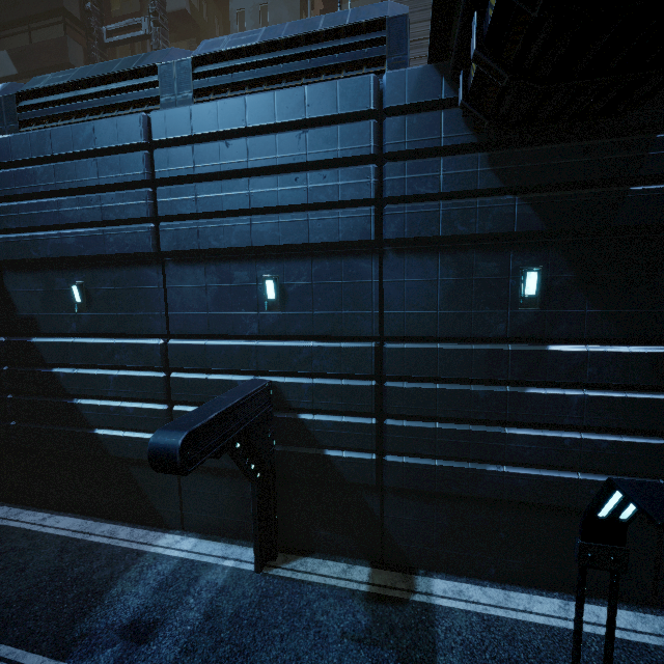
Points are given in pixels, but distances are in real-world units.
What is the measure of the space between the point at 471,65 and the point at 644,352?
6446 millimetres

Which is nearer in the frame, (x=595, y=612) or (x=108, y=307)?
(x=595, y=612)

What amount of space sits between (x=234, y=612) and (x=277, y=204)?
9499mm

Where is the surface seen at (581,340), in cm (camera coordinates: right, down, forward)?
(550, 19, 731)

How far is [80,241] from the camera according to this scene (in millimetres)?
9500

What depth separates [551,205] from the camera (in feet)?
22.3

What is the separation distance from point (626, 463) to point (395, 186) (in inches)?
303

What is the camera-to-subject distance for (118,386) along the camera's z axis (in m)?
9.77

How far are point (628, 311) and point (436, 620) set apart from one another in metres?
7.76

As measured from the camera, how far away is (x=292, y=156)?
786cm

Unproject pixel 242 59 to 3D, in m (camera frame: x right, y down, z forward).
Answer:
(-2.26, -6.85, 8.35)

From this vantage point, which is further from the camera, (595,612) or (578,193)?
(595,612)

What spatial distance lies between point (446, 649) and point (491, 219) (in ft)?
29.0

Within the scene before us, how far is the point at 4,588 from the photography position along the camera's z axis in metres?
8.25

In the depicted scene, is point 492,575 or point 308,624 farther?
point 492,575

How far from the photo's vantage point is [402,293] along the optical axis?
25.8ft

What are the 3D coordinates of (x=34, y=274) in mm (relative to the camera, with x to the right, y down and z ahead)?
(-9205, -1783, 10281)

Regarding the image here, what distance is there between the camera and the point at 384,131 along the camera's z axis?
24.2 ft

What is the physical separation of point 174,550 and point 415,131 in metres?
12.5

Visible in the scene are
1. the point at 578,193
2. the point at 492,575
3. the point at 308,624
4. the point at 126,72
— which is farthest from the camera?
the point at 126,72

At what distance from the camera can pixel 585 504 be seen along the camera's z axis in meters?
7.28

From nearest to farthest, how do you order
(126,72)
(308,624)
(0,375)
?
(308,624) < (126,72) < (0,375)

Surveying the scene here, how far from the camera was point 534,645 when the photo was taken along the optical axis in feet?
22.0
